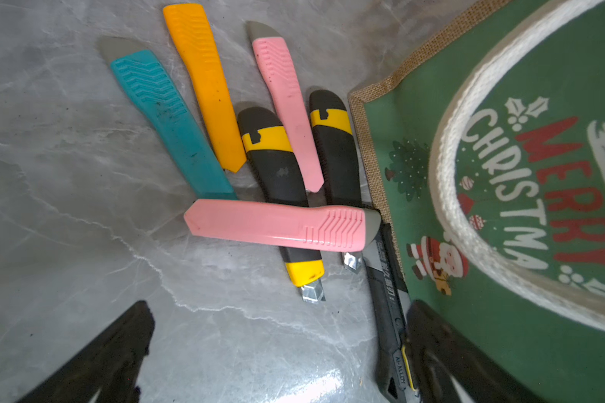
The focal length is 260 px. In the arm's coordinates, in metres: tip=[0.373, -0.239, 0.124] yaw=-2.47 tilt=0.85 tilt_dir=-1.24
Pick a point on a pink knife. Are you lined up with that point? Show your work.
Pink knife: pixel (268, 44)
Spot straight below the gripper: (225, 288)
Offset right in the picture ~ 0.023 m
Offset up in the picture ~ 0.200 m
Picture right, in the arm's axes = (cos(yaw), sin(yaw)) = (cos(-2.47), sin(-2.47)) = (-0.783, -0.622)
Picture up, in the arm's axes = (-sin(yaw), cos(yaw)) = (0.622, -0.783)
Move = offset right * picture right + offset up * picture up = 0.023 * (-0.783, -0.622) + 0.200 * (0.622, -0.783) = (0.106, -0.171) m
Goal = tip + move = (0.373, -0.239) + (0.106, -0.171) = (0.479, -0.410) m
Distance to move = sqrt(0.106**2 + (-0.171)**2) = 0.201 m
Lined up (within 0.02 m)? 0.201 >= 0.02, so no
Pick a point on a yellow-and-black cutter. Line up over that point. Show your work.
Yellow-and-black cutter: pixel (334, 143)
Spot straight below the gripper: (225, 288)
Offset right in the picture ~ 0.091 m
Offset up in the picture ~ 0.116 m
Picture right, in the arm's axes = (cos(yaw), sin(yaw)) = (cos(-2.47), sin(-2.47)) = (-0.783, -0.622)
Picture up, in the arm's axes = (-sin(yaw), cos(yaw)) = (0.622, -0.783)
Move = offset right * picture right + offset up * picture up = 0.091 * (-0.783, -0.622) + 0.116 * (0.622, -0.783) = (0.001, -0.147) m
Goal = tip + move = (0.373, -0.239) + (0.001, -0.147) = (0.374, -0.386) m
Distance to move = sqrt(0.001**2 + (-0.147)**2) = 0.147 m
Lined up before the move (within 0.02 m)? 0.147 >= 0.02, so no
